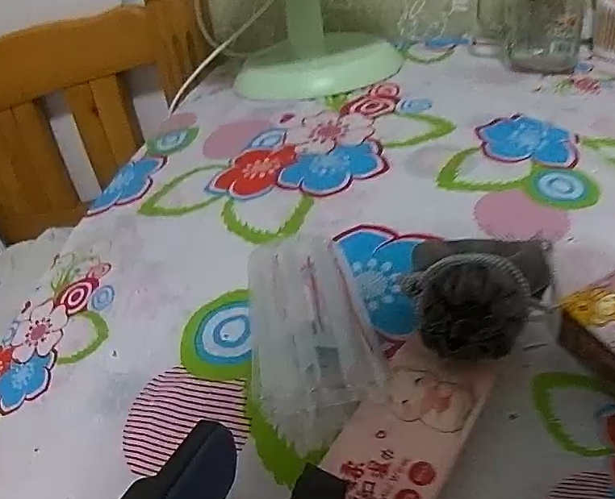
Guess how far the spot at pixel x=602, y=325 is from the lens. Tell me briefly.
I'd estimate 0.158 m.
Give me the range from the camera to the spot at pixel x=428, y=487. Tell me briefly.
Maybe 0.141 m.
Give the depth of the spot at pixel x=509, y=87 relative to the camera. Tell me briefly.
I'd estimate 0.407 m.
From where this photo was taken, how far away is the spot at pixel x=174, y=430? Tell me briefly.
Approximately 0.190 m.
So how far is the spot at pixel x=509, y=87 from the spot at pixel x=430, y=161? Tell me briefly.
Approximately 0.161 m.
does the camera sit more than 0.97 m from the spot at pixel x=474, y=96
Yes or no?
No.
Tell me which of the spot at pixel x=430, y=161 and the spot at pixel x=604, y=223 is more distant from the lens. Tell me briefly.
the spot at pixel x=430, y=161
